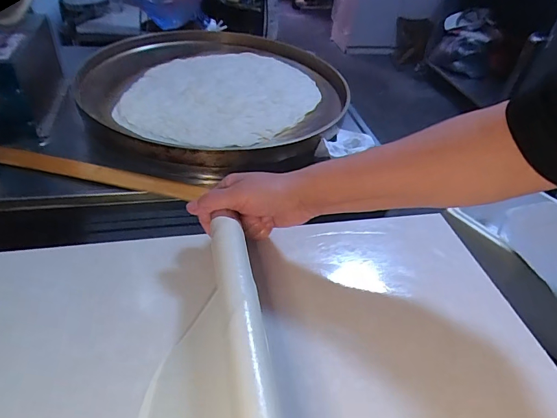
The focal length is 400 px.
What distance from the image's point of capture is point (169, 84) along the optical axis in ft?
2.865

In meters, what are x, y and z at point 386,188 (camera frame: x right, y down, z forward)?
(0.106, -0.020, 0.393)

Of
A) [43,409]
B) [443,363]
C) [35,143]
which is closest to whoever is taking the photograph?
[43,409]

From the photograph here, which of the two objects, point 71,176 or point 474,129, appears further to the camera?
point 71,176

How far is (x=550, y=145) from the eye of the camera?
0.319m

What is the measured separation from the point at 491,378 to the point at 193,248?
1.075ft

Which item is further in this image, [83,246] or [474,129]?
[83,246]

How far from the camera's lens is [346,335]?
0.397m

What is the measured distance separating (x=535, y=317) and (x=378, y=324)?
1171mm

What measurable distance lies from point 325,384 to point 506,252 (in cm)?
131.9

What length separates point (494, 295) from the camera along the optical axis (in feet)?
1.475

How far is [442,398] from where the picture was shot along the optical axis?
0.353 meters

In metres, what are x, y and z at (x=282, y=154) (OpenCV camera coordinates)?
(0.007, -0.097, 0.716)

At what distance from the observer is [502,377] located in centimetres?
37.1

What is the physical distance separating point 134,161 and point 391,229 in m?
0.468

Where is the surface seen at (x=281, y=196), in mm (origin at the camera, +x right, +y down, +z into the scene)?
(3, -13, 404)

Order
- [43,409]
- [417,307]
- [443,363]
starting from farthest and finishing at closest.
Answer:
1. [417,307]
2. [443,363]
3. [43,409]

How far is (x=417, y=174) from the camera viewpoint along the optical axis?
37.8cm

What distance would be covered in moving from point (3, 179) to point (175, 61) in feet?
1.522

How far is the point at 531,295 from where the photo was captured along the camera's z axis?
4.361 feet

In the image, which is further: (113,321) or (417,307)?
(417,307)

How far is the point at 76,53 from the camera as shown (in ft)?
3.037

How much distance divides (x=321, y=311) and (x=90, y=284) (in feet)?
0.778
